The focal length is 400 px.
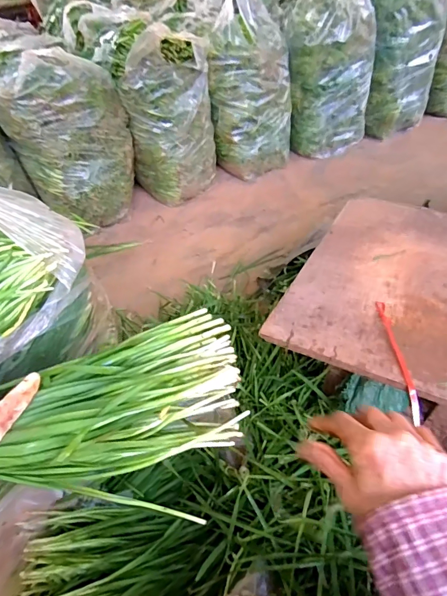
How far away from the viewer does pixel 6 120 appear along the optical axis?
1223mm

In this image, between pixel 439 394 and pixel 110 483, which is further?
pixel 110 483

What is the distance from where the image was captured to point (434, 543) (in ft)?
0.767

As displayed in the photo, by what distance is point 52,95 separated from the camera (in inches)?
46.40

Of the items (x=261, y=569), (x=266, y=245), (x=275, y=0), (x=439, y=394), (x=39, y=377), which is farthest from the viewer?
(x=275, y=0)

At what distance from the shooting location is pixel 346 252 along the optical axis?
678mm

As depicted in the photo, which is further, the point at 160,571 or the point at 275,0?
the point at 275,0

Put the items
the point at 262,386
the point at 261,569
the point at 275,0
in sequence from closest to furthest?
the point at 261,569 → the point at 262,386 → the point at 275,0

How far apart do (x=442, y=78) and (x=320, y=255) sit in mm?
1585

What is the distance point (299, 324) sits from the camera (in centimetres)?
56.9

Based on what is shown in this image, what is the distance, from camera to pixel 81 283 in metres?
0.590

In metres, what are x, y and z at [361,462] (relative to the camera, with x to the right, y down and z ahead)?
(0.101, 0.122, 0.283)

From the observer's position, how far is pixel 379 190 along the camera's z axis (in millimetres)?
1577

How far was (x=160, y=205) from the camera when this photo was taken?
60.60 inches

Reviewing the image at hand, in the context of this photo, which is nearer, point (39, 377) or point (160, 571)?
point (39, 377)

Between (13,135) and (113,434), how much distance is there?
3.882ft

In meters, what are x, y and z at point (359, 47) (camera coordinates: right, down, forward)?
(0.475, -0.864, 1.485)

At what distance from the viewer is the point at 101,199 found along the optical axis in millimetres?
1362

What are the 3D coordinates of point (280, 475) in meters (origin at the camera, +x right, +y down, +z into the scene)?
(0.089, 0.276, 0.594)

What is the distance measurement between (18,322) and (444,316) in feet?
1.876

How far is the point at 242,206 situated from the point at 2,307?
1.118 m

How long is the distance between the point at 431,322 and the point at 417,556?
38.8cm

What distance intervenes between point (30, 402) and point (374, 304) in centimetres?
46.7
